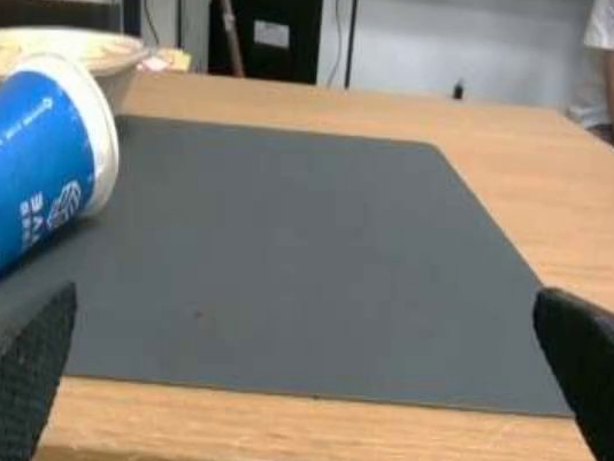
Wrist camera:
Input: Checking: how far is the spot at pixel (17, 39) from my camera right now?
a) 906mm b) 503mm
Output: b
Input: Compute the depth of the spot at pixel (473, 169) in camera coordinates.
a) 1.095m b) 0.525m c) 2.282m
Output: b
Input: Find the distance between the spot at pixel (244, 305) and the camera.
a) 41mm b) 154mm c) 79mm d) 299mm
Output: d
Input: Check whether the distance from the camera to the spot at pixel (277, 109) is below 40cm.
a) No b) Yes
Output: a
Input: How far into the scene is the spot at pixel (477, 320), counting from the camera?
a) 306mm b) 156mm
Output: a
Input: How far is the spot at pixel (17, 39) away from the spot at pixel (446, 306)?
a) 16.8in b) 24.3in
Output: a
